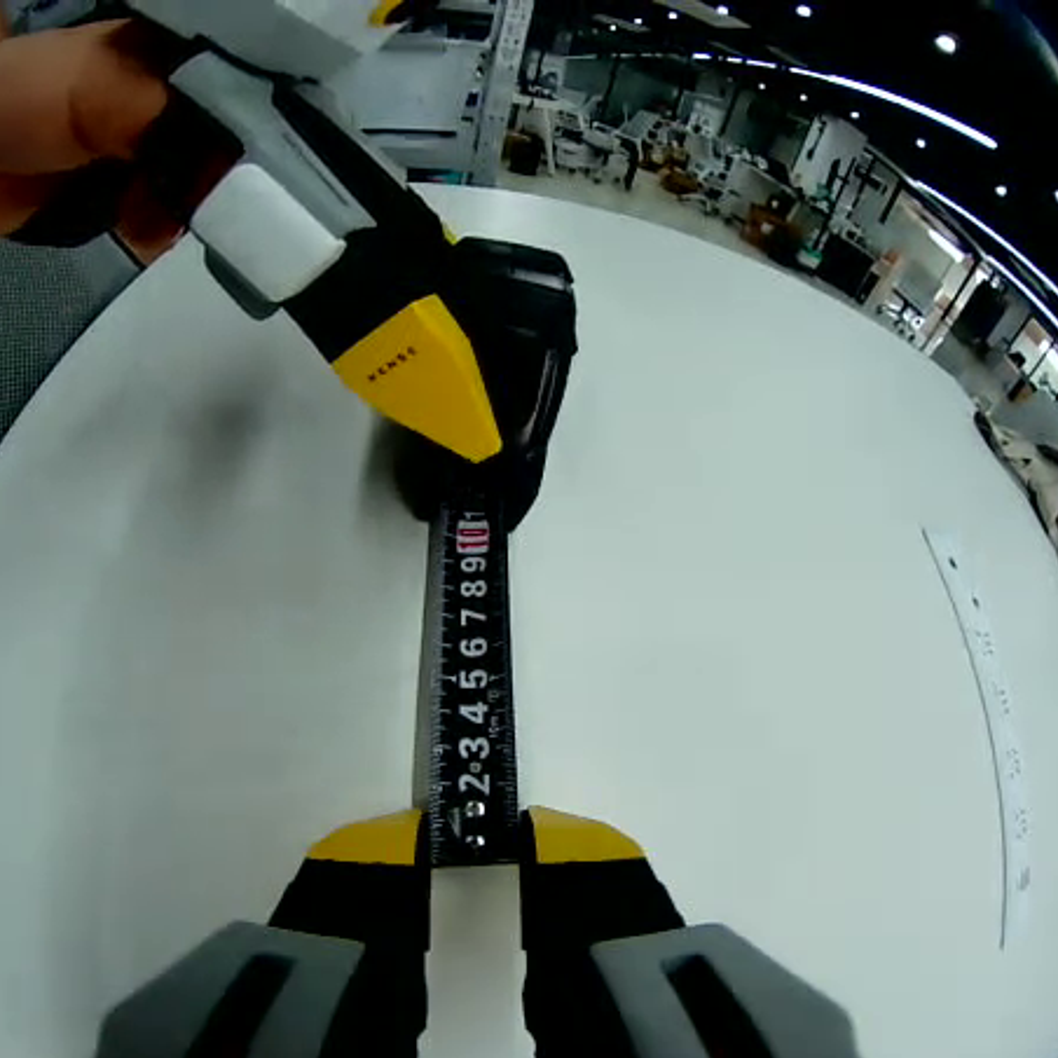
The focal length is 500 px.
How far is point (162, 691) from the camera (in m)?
0.130
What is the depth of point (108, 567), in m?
0.147
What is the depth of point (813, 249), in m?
2.823
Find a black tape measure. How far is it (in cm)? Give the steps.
Pixel: (473, 731)
Opposite edges: (432, 680), (511, 679)
Apparent span = sqrt((511 - 432)^2 + (680 - 679)^2) = 79 px
Physical span: about 2.1 cm
Depth = focal length * physical span / apparent span = 500 * 2.1 / 79 = 13.3 cm
